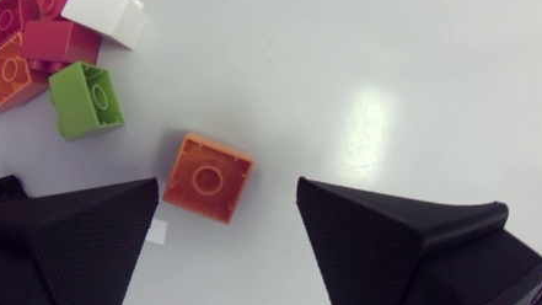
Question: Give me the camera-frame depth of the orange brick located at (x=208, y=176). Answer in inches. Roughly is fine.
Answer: 5 in

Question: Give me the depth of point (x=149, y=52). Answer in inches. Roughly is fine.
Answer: 5 in

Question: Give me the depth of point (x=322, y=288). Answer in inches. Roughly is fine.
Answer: 6 in

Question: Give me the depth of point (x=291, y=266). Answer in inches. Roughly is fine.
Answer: 6 in

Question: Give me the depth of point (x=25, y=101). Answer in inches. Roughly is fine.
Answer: 4 in

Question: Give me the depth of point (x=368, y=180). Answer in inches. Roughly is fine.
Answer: 6 in

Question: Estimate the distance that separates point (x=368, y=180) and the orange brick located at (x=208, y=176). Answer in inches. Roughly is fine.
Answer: 3 in

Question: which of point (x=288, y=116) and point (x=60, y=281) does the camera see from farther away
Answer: point (x=288, y=116)

